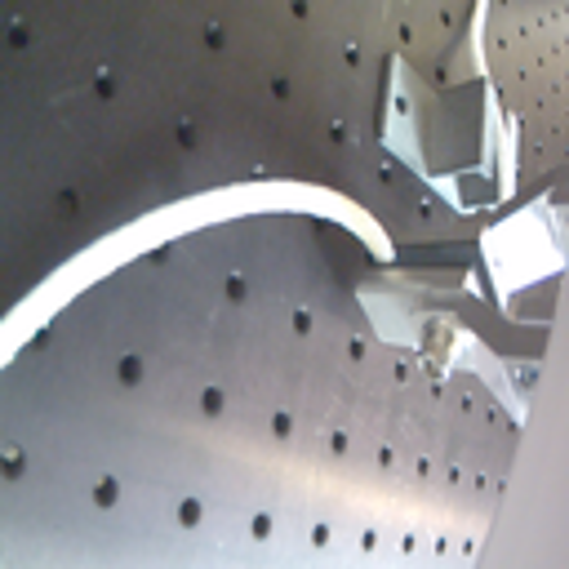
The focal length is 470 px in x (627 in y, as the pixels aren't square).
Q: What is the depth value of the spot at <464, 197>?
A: It's roughly 7.5 inches from the lens.
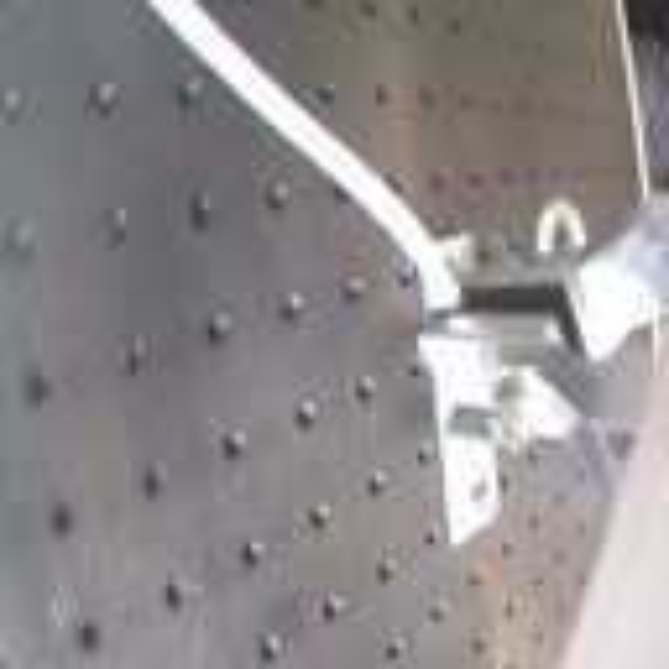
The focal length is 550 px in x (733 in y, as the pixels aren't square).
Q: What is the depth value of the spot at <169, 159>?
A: It's roughly 5.4 inches from the lens.
